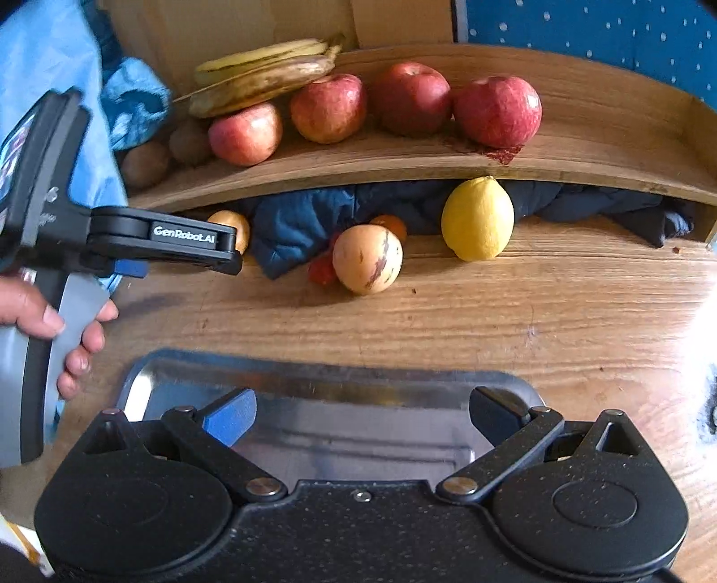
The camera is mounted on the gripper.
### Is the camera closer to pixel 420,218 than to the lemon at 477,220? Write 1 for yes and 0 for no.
0

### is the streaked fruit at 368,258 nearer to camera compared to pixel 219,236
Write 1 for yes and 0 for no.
0

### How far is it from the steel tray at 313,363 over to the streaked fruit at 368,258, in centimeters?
7.5 cm

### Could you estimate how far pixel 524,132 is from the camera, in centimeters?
20.0 cm

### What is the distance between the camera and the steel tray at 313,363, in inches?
8.1 in

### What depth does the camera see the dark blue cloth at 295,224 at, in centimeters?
26.5 cm

